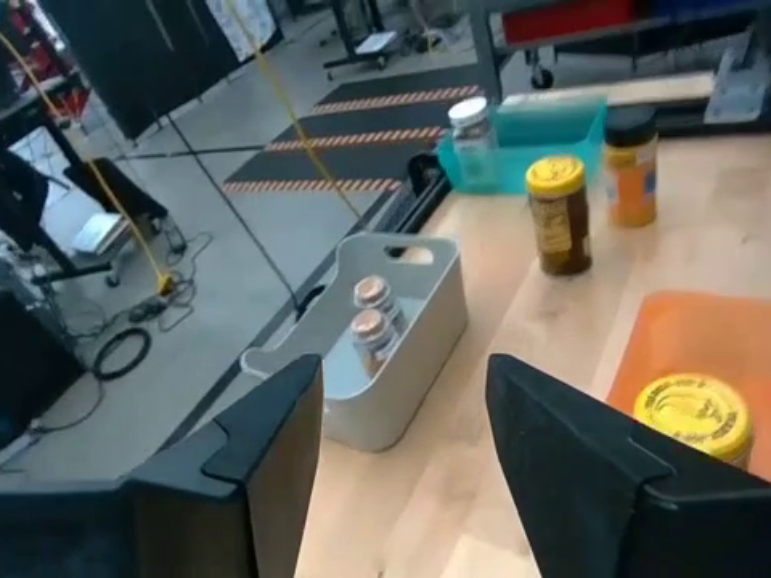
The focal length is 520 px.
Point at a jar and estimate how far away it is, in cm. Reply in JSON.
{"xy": [554, 175], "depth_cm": 45.2}
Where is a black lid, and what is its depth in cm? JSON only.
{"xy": [630, 127], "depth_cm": 46.9}
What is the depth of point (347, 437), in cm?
42.3
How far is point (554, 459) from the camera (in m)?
0.08
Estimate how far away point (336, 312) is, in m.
0.54
